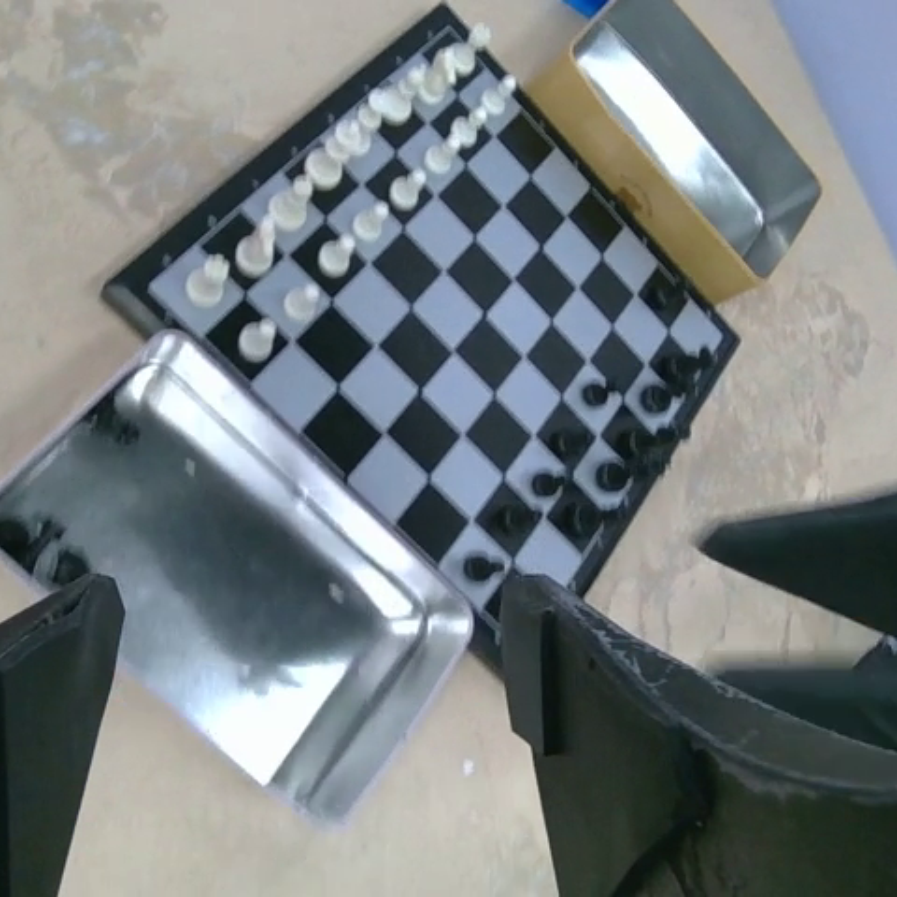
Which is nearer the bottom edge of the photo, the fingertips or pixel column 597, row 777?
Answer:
Pixel column 597, row 777
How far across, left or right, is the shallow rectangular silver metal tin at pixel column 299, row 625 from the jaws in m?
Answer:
Left by 0.022 m
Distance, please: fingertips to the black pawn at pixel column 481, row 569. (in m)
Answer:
0.268 m
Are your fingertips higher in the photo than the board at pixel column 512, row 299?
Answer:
No
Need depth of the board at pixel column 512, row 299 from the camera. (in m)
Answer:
0.449 m
